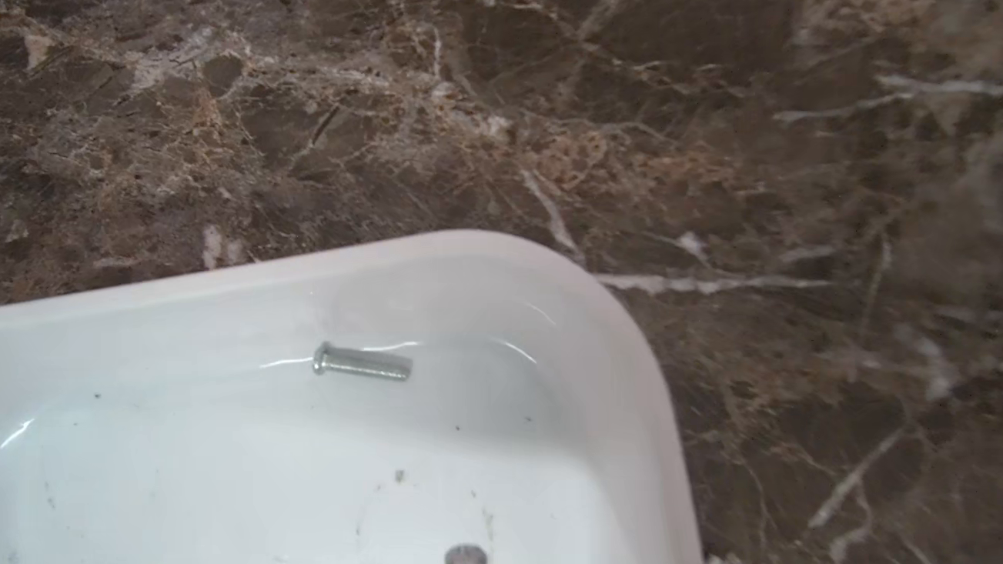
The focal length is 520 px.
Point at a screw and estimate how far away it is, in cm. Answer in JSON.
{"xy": [332, 359], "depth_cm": 19.1}
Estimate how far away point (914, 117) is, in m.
0.184
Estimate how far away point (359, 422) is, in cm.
18.8
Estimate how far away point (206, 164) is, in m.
0.208
